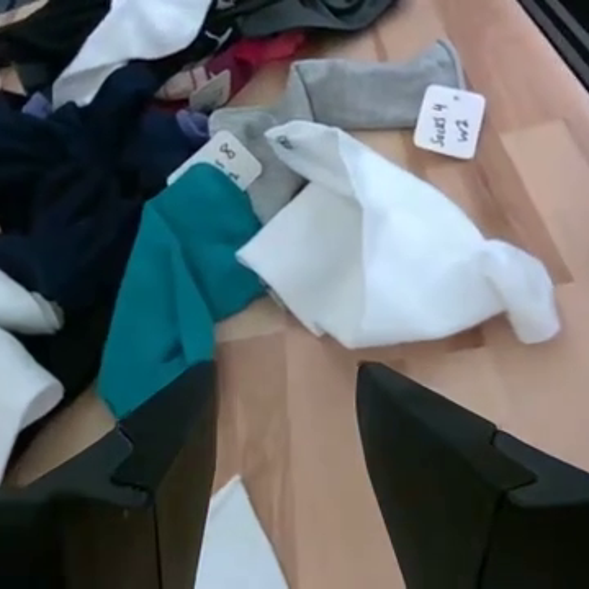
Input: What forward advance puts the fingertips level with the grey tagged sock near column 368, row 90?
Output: about 25.9 centimetres
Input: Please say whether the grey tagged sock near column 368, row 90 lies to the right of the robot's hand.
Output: yes
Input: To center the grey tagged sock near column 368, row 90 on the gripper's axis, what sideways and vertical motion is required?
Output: right 6.9 centimetres, up 6.5 centimetres
